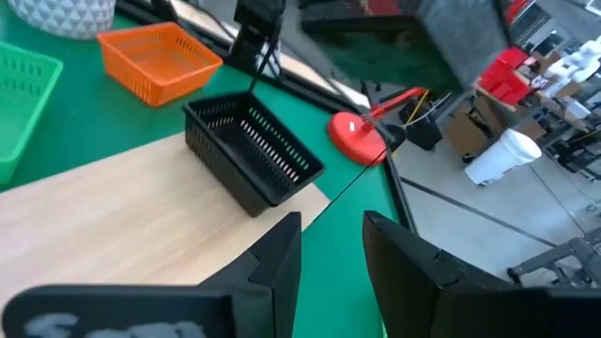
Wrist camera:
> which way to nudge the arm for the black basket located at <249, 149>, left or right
left
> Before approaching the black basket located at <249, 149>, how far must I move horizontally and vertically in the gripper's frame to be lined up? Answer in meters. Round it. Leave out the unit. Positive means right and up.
-0.09, -0.07
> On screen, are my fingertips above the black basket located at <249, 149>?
no
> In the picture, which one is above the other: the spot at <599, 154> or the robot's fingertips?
the spot at <599, 154>
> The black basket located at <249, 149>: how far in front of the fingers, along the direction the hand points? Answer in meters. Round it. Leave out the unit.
0.32
